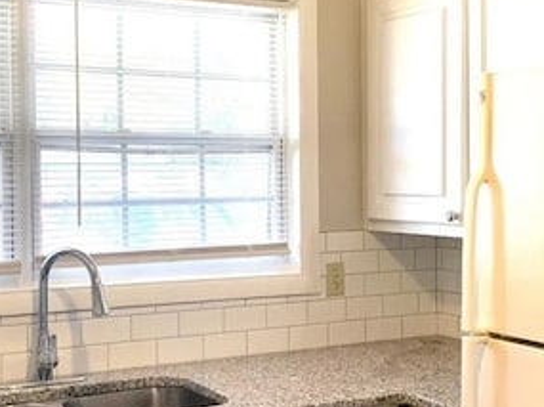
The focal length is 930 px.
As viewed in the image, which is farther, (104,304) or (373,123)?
(373,123)

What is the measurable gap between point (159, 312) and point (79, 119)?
23.4 inches

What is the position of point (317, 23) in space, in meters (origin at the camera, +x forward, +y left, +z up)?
(2.93, -0.14, 0.56)

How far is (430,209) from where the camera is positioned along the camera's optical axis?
2723mm

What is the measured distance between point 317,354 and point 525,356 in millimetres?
1092

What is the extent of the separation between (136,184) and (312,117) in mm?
597

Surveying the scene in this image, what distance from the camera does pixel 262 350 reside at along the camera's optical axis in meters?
2.84

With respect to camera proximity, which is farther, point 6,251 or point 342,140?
point 342,140

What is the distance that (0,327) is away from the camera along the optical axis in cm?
246

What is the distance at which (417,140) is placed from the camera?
276 cm

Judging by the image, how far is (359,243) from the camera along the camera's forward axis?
3026 millimetres

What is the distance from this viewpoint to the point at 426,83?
273 centimetres

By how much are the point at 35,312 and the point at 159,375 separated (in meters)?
0.38

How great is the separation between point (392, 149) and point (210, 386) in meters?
0.95

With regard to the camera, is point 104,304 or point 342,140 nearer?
point 104,304

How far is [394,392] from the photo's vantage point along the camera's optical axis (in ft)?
7.75

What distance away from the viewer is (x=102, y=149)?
2638 millimetres

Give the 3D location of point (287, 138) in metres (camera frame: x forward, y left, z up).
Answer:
(2.93, -0.05, 0.20)

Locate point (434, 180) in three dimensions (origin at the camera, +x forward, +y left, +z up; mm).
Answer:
(2701, -468, 66)

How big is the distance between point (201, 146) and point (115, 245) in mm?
406

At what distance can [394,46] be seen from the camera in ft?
9.39
